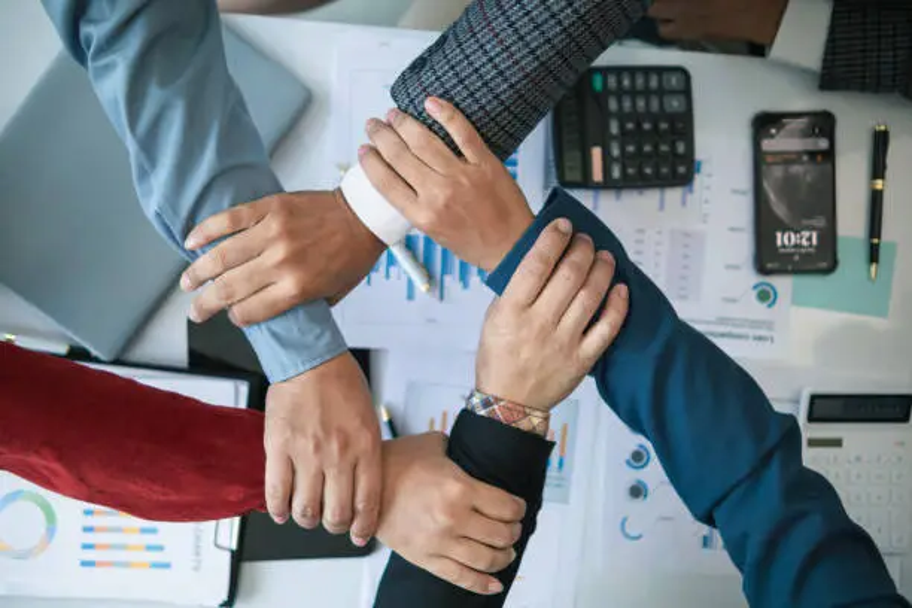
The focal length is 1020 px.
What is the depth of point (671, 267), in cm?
97.1
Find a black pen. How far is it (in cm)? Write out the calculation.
Location: (876, 195)
Endpoints: (872, 279), (881, 124)
Size in the image = √((881 - 872)² + (279 - 124)²) = 155 px
Real size ≈ 14.9 cm
Depth = focal length × real size / size in the image = 1020 × 14.9 / 155 = 98.1 cm
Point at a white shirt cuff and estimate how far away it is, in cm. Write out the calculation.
Location: (373, 207)
Endpoints: (346, 172), (400, 240)
Size in the image = √((400 - 346)² + (240 - 172)²) = 87 px
Real size ≈ 7.4 cm
Depth = focal length × real size / size in the image = 1020 × 7.4 / 87 = 86.8 cm
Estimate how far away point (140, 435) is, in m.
0.789
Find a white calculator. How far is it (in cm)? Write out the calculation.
Location: (865, 459)
Endpoints: (836, 394), (905, 553)
Size in the image = √((905 - 836)² + (553 - 394)²) = 173 px
Real size ≈ 16.7 cm
Depth = focal length × real size / size in the image = 1020 × 16.7 / 173 = 98.5 cm
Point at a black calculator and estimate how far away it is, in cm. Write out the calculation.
Location: (626, 128)
Endpoints: (555, 151), (692, 108)
Size in the image = √((692 - 555)² + (151 - 108)²) = 144 px
Real size ≈ 13.3 cm
Depth = focal length × real size / size in the image = 1020 × 13.3 / 144 = 94.2 cm
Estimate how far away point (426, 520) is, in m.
0.830
